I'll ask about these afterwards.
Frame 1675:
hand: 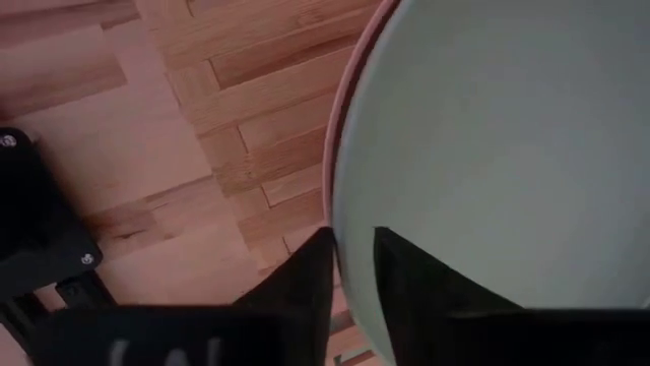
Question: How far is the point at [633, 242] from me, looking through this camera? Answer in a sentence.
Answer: Seen from the camera, the point at [633, 242] lies at a depth of 167 millimetres.

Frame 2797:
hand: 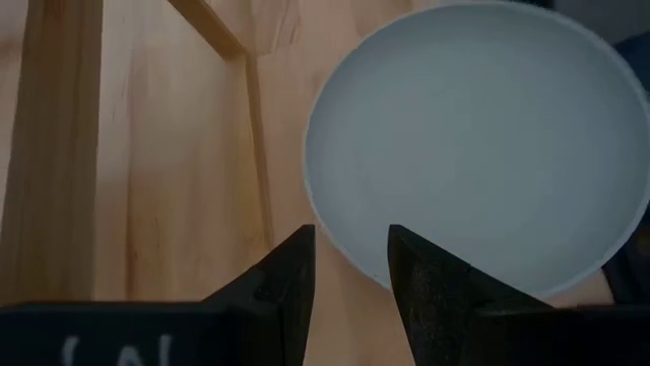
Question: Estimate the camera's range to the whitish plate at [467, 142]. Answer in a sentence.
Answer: The distance between the lens and the whitish plate at [467, 142] is 224 millimetres.

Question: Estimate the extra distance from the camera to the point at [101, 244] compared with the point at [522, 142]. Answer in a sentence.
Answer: The difference in camera distance, the point at [101, 244] minus the point at [522, 142], is 77 millimetres.

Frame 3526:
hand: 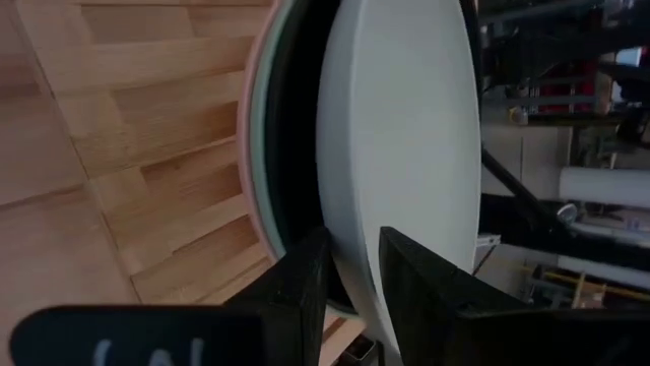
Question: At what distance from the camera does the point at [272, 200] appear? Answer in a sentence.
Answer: Measured from the camera, the point at [272, 200] is 123 millimetres away.

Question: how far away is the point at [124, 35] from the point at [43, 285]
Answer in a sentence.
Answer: The estimated distance from the point at [124, 35] to the point at [43, 285] is 222 millimetres.

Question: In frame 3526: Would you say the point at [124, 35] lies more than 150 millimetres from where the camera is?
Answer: No

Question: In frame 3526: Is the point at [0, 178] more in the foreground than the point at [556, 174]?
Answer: Yes

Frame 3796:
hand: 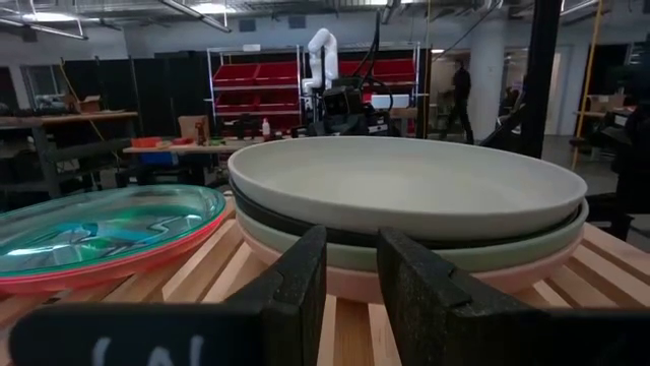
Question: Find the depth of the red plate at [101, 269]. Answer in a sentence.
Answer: The red plate at [101, 269] sits 166 millimetres from the camera.

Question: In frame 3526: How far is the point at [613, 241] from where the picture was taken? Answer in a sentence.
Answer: Relative to the camera, the point at [613, 241] sits at a depth of 609 millimetres.

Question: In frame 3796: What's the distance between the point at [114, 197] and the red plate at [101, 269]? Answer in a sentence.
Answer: Taking depth into account, the point at [114, 197] and the red plate at [101, 269] are 131 millimetres apart.

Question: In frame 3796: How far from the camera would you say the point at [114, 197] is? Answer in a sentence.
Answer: Along the camera's viewing axis, the point at [114, 197] is 275 millimetres out.

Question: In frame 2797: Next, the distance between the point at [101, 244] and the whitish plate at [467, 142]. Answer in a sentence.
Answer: In the real scene, the point at [101, 244] and the whitish plate at [467, 142] are separated by 314 millimetres, point to point.

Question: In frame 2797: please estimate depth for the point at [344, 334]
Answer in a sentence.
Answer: The z-distance from the camera to the point at [344, 334] is 217 millimetres.

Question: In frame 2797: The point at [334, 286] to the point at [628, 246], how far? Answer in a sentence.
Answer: From the point at [334, 286] to the point at [628, 246] it is 171 millimetres.

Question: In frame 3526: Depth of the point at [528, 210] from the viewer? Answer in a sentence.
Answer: The camera sees the point at [528, 210] at a depth of 704 millimetres.

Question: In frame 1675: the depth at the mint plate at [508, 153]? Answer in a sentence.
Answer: The camera is separated from the mint plate at [508, 153] by 146 millimetres.

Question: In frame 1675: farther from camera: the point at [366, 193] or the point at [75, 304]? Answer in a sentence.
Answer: Looking at the point at [366, 193] and the point at [75, 304], the one further back is the point at [75, 304].

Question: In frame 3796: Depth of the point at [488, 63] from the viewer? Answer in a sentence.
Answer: The depth of the point at [488, 63] is 4534 millimetres.

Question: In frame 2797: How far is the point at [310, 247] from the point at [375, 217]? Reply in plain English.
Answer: Straight-line distance, the point at [310, 247] to the point at [375, 217]: 140 millimetres.

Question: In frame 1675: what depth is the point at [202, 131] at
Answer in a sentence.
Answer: The distance between the camera and the point at [202, 131] comes out to 130 millimetres.

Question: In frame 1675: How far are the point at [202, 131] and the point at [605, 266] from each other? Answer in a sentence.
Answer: As the crow flies, the point at [202, 131] to the point at [605, 266] is 209 millimetres.

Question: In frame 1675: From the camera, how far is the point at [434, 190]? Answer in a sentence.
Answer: The point at [434, 190] appears at a camera distance of 142 millimetres.

